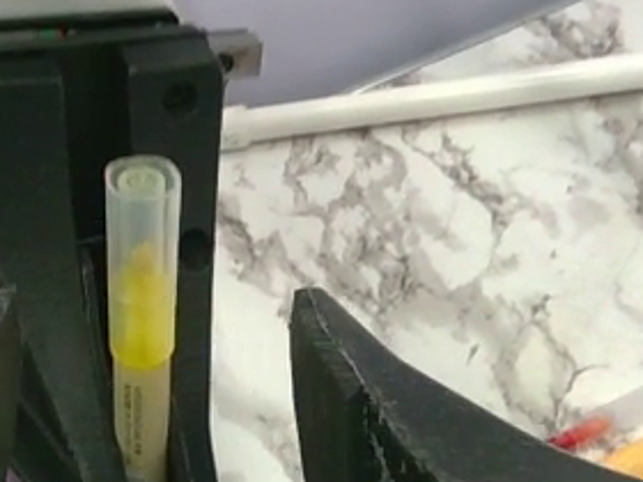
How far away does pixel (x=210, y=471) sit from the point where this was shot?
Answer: 18.8 centimeters.
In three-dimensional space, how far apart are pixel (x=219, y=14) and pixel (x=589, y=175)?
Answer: 29.7 centimeters.
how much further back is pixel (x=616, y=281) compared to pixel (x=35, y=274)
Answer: 37.1 centimeters.
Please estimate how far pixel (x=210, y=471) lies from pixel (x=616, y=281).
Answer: 40.6 centimeters.
